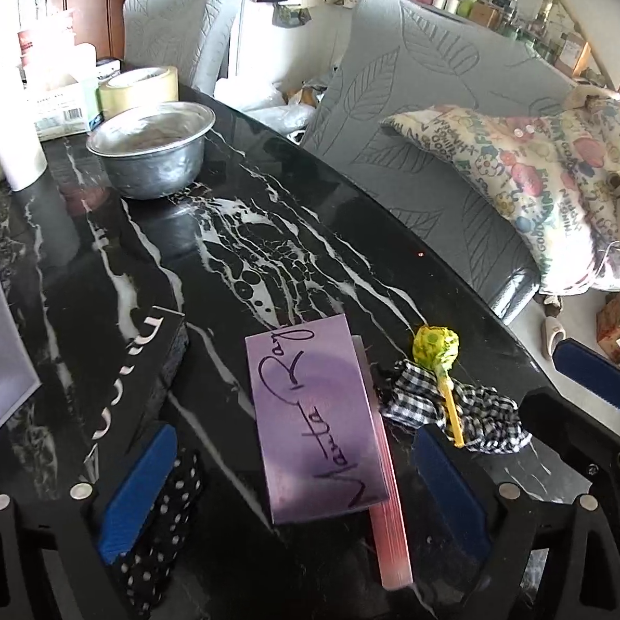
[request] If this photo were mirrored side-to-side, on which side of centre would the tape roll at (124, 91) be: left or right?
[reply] Right
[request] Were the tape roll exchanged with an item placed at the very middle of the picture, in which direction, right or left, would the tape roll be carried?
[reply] Right
